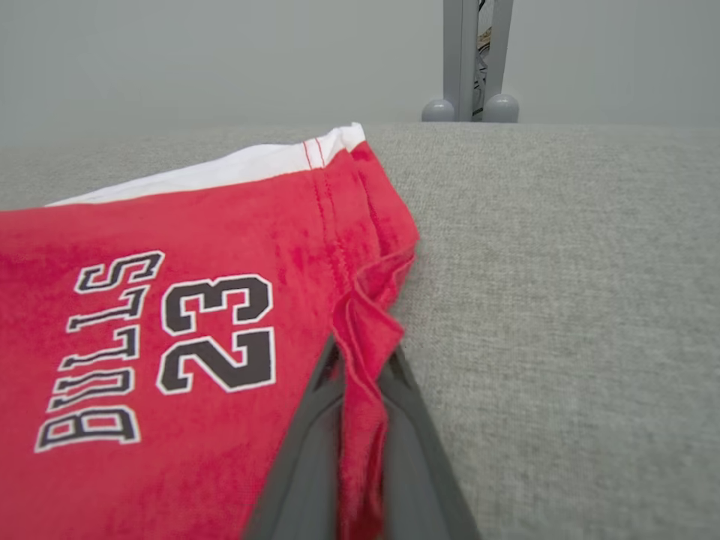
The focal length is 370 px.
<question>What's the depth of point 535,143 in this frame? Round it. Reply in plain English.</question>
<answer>From the viewpoint of this photo, point 535,143 is 17 cm away.</answer>
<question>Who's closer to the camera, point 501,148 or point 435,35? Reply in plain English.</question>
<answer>Out of point 501,148 and point 435,35, closest to the camera is point 501,148.</answer>
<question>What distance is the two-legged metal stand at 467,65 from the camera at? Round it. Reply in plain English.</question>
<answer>The two-legged metal stand at 467,65 appears at a camera distance of 43 cm.</answer>
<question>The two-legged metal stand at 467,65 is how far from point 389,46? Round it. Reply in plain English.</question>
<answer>The 3D distance between point 389,46 and the two-legged metal stand at 467,65 comes to 9 cm.</answer>
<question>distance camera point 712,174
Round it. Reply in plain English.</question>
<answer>The distance between the camera and point 712,174 comes out to 14 cm.</answer>
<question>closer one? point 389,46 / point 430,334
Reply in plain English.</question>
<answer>Point 389,46 and point 430,334 differ in depth, and the closer of them is point 430,334.</answer>
